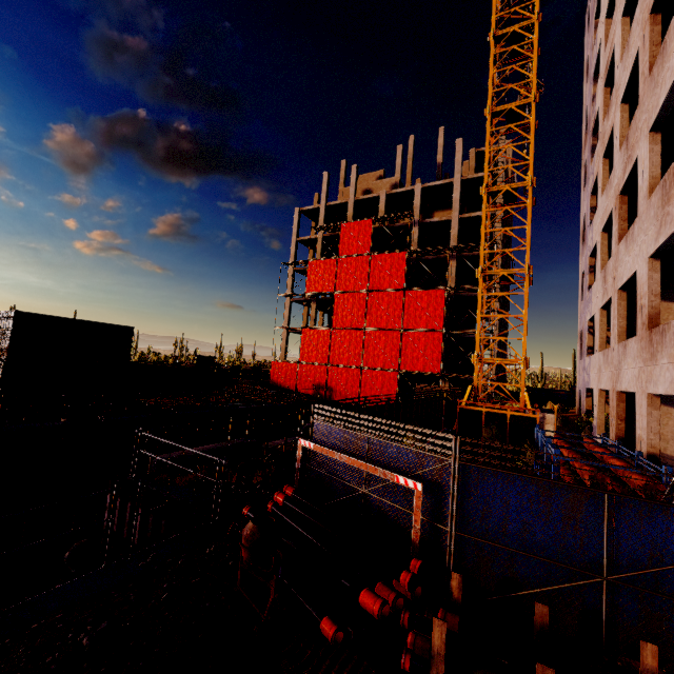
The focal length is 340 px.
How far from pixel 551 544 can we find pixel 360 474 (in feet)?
11.5

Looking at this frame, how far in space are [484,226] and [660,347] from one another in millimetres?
12731

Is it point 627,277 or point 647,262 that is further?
point 627,277

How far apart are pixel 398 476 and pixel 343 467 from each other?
6.18 feet

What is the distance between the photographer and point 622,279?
41.9 ft

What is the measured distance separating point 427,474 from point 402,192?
121 ft

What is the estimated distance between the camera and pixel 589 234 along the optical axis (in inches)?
824

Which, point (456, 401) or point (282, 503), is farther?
point (456, 401)

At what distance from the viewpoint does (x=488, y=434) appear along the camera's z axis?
61.6 ft

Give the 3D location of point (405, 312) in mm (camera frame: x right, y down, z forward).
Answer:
(6735, -2417, 32906)

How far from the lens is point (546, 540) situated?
4961 mm

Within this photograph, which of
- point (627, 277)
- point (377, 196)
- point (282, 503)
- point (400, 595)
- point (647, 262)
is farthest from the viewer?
point (377, 196)

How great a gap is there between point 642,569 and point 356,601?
4.02 metres

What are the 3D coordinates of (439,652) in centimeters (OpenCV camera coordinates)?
(119, 365, 390)

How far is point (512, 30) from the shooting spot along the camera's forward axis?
20.3 meters

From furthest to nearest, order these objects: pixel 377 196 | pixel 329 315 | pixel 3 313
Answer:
pixel 329 315, pixel 377 196, pixel 3 313

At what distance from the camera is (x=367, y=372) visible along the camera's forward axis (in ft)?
112

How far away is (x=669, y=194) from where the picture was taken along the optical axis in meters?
8.63

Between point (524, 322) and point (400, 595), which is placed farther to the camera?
point (524, 322)

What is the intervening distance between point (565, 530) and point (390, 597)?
274 cm

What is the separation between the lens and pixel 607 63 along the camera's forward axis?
17266 millimetres

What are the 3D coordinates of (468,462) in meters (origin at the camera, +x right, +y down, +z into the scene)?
(2.16, 2.07, 5.54)

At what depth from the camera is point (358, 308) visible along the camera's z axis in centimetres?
3553
